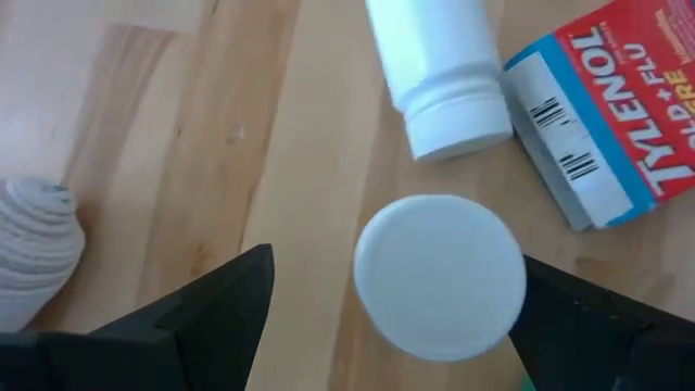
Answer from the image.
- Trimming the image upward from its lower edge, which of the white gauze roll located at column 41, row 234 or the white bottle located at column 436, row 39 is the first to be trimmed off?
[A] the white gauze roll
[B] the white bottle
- A
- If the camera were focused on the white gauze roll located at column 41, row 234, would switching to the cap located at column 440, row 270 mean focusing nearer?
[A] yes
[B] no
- A
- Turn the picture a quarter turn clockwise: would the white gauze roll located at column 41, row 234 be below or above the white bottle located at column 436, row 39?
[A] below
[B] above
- B
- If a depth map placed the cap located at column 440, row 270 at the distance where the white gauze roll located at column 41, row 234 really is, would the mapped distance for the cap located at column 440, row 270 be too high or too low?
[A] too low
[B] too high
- B
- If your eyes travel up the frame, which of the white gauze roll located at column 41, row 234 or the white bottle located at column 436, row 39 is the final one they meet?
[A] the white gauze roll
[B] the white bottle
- B
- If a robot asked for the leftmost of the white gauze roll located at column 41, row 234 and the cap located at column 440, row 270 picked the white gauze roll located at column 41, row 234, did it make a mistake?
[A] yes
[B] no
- B
